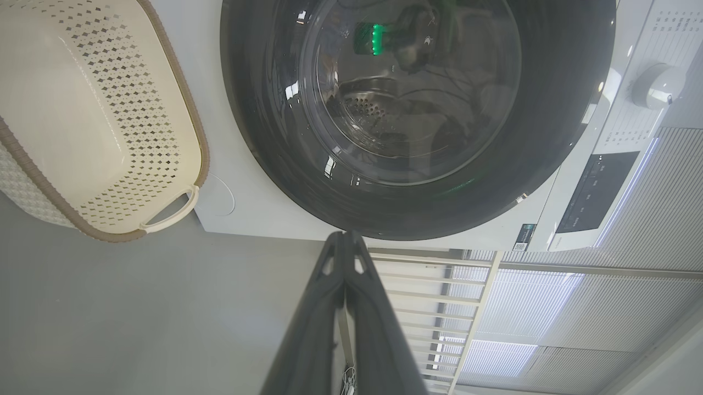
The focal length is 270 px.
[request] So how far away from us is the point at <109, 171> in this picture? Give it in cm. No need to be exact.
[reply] Somewhere near 40 cm.
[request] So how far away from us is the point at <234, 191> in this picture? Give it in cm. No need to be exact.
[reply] Somewhere near 49 cm.
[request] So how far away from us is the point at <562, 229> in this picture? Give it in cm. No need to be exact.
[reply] Somewhere near 42 cm.
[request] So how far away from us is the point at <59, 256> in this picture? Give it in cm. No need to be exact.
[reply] Somewhere near 35 cm.
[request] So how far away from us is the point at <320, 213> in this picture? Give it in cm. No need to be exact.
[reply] Somewhere near 43 cm.
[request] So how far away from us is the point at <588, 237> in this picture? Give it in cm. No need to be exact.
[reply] Somewhere near 43 cm.
